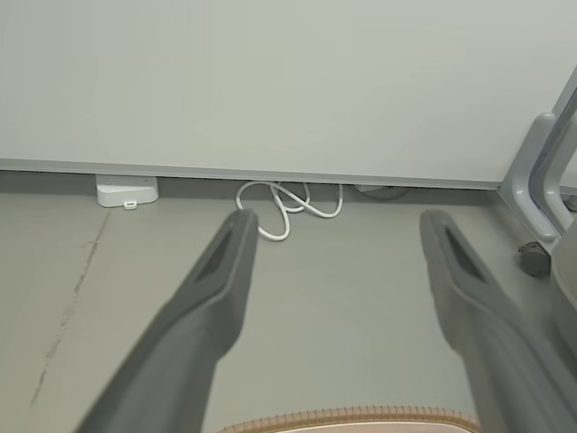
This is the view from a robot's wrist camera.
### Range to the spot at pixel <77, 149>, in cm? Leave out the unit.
69.4

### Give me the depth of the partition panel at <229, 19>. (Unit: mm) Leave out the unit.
579

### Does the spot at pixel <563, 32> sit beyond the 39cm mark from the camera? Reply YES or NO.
YES

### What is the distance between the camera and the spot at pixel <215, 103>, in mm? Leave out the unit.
661

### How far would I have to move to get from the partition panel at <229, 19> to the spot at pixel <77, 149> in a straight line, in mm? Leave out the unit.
308

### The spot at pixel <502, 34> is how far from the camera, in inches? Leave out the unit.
24.1

